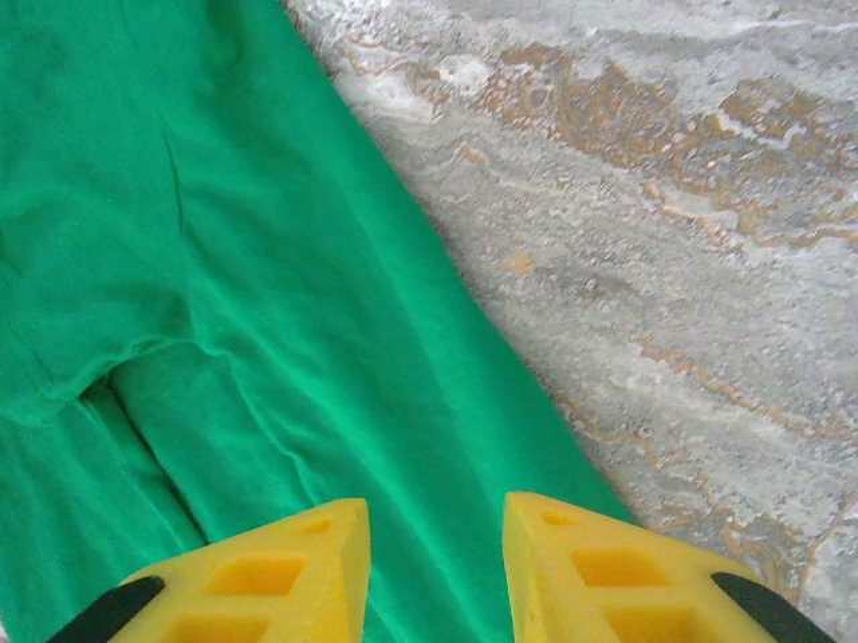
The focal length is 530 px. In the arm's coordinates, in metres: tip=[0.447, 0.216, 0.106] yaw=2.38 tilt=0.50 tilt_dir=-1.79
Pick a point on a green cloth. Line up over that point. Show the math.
Green cloth: pixel (246, 340)
Going straight down, the gripper lands at: (501, 427)
Error right in the picture ≈ -0.092 m
Error up in the picture ≈ 0.028 m
Picture right, in the arm's axes = (cos(yaw), sin(yaw)) = (cos(2.38), sin(2.38)) = (-0.724, 0.690)
Picture up, in the arm's axes = (-sin(yaw), cos(yaw)) = (-0.690, -0.724)
Move = error right × picture right + error up × picture up = -0.092 × (-0.724, 0.690) + 0.028 × (-0.690, -0.724) = (0.047, -0.084) m
Goal = tip + move = (0.447, 0.216) + (0.047, -0.084) = (0.494, 0.132) m
Length of the move = √(0.047² + (-0.084)²) = 0.096 m
Already lined up (within 0.02 m)? 0.096 ≥ 0.02, so no
